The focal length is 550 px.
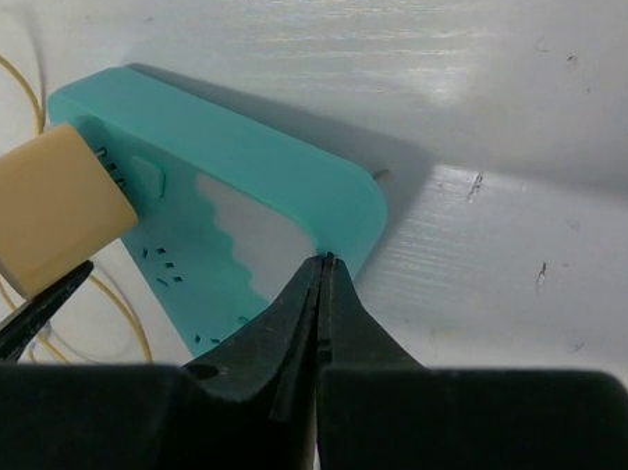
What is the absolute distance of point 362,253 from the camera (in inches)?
6.63

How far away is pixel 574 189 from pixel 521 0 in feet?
0.18

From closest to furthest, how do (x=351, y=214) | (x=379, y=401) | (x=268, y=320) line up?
1. (x=379, y=401)
2. (x=268, y=320)
3. (x=351, y=214)

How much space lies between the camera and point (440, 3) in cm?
14.7

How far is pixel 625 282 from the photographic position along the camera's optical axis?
0.524 feet

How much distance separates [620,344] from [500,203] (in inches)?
2.36

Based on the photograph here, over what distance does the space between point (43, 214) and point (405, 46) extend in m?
0.12

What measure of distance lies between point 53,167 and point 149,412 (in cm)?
16.0

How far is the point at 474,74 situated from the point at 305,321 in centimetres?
9.3

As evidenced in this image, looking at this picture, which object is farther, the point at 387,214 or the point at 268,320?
the point at 387,214

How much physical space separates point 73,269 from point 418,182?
0.387ft

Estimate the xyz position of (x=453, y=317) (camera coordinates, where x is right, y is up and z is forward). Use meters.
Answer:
(0.051, -0.030, 0.198)

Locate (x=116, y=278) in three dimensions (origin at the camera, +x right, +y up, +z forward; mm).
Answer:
(-105, -23, 298)

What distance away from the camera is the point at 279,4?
171 millimetres

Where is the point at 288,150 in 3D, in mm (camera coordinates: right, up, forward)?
(-8, 26, 171)

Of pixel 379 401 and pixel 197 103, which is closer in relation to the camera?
pixel 379 401

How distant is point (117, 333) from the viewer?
0.33 meters

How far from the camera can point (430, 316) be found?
0.20 metres

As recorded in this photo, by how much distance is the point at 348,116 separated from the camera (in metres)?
0.18

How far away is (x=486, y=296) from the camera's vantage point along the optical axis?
0.19 metres

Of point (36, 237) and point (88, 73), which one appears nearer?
point (36, 237)

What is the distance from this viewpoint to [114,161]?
18.9 cm

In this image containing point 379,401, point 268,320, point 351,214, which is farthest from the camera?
point 351,214
